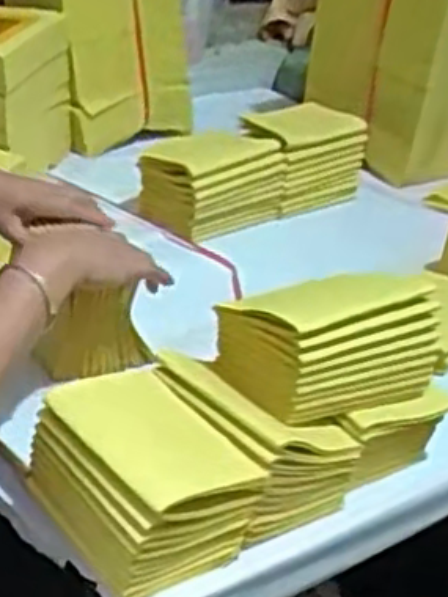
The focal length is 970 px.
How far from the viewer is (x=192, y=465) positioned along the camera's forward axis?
0.723 metres

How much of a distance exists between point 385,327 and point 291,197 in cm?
48.8

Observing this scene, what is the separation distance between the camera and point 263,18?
1.674 metres

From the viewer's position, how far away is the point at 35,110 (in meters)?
1.405

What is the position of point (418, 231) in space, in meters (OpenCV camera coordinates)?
(0.264, -0.087, 1.387)

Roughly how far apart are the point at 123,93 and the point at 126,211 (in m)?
0.203

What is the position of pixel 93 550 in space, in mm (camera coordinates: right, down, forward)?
(-101, 195, 729)

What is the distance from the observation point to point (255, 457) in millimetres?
742

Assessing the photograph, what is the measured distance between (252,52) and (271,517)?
1.108 meters

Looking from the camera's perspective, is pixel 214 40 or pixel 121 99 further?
pixel 214 40

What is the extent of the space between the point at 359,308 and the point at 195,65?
1110 mm

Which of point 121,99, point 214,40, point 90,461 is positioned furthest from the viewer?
point 214,40

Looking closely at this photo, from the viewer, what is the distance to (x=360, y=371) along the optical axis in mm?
822

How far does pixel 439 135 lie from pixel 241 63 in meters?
0.428

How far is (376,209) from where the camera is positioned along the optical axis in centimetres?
137.6

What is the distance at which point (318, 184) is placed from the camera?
1.290 meters

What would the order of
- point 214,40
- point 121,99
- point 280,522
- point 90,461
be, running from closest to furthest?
point 90,461 → point 280,522 → point 121,99 → point 214,40

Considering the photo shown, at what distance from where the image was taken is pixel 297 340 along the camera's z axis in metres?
0.772

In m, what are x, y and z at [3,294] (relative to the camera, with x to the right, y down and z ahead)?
(-0.185, -0.004, 0.810)

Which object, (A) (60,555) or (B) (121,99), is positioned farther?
(B) (121,99)

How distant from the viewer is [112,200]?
130.9cm

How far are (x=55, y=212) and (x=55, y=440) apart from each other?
306mm

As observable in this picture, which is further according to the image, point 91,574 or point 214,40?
point 214,40
